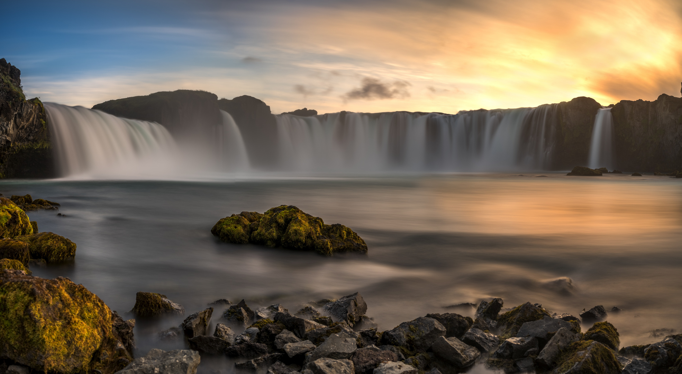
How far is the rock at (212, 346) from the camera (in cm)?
358.8
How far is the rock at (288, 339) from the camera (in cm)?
359.6
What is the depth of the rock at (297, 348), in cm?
338.7
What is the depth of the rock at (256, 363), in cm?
334.4
